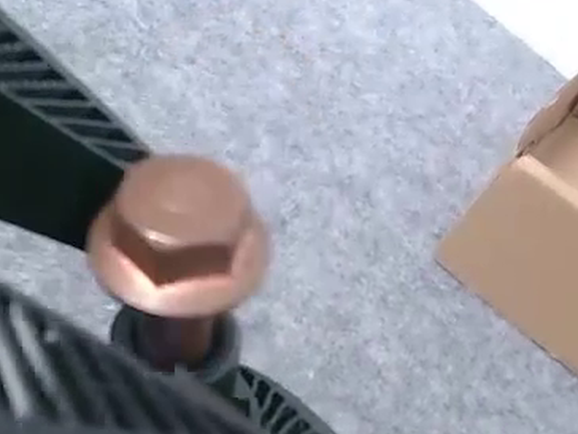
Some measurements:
**Question:** Tell me the width of the bolt located at (x=177, y=245) in the real world. I need it in m.
**Answer:** About 0.02 m.

**Question:** How far back from the lens is the bolt located at (x=177, y=245) in m?
**Answer:** About 0.08 m.

